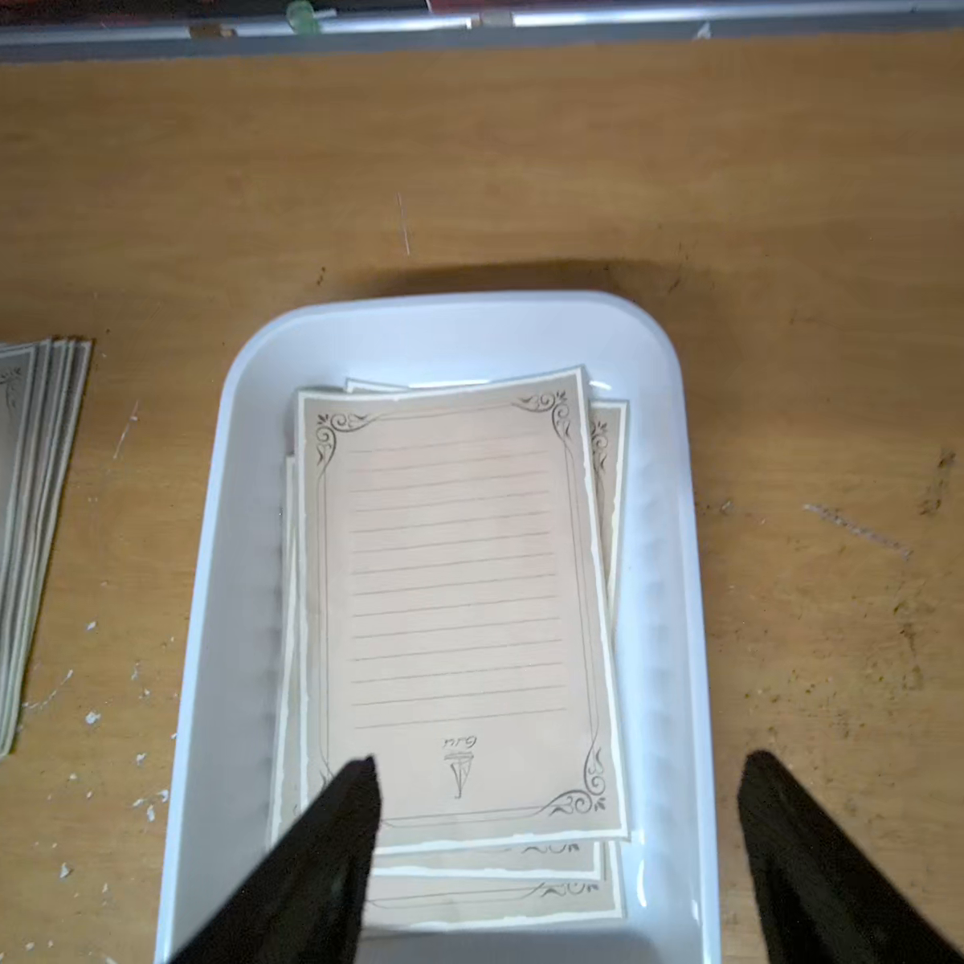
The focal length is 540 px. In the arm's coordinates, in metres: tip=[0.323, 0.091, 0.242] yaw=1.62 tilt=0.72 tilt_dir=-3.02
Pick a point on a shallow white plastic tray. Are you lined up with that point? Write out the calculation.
Shallow white plastic tray: pixel (442, 336)
Spot straight below the gripper: (573, 675)
Offset right in the image: about -0.075 m
Offset up in the image: about 0.179 m
Image right, in the arm's axes = (cos(yaw), sin(yaw)) = (cos(1.62), sin(1.62)) = (-0.049, 0.999)
Image up, in the arm's axes = (-sin(yaw), cos(yaw)) = (-0.999, -0.049)
Move = offset right * image right + offset up * image up = -0.075 * (-0.049, 0.999) + 0.179 * (-0.999, -0.049) = (-0.175, -0.084) m
Target = tip + move = (0.323, 0.091) + (-0.175, -0.084) = (0.148, 0.007) m
Distance to move = sqrt((-0.175)^2 + (-0.084)^2) = 0.194 m
Lined up (within 0.02 m)? 0.194 >= 0.02, so no
